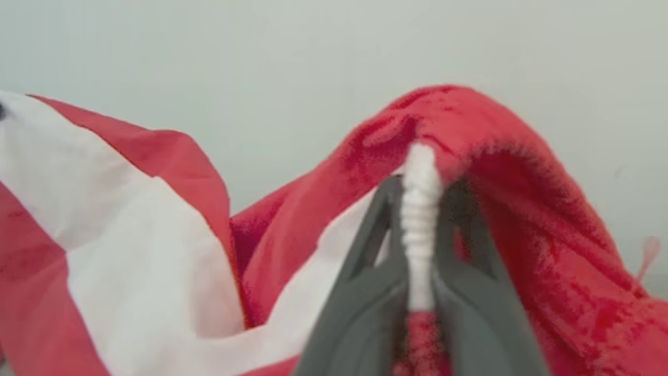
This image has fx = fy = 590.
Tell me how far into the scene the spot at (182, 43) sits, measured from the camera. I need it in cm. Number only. 76.5
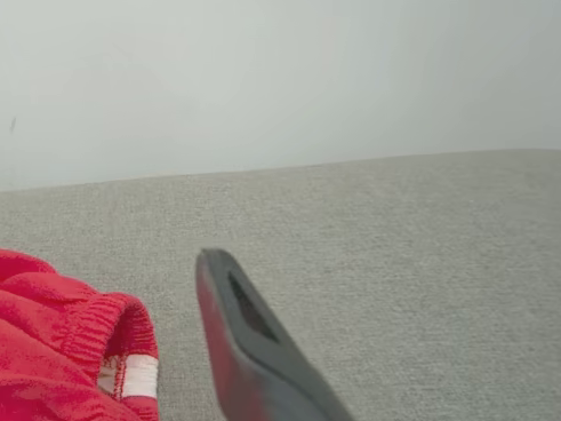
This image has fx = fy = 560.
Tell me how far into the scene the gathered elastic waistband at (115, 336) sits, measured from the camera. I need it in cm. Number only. 22.6
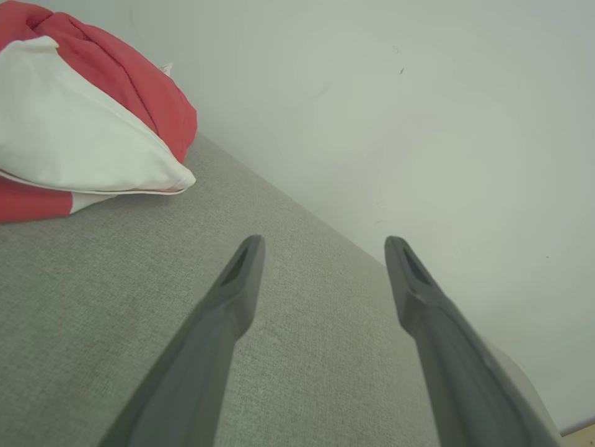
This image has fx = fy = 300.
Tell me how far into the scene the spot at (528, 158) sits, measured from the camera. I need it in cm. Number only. 57.2
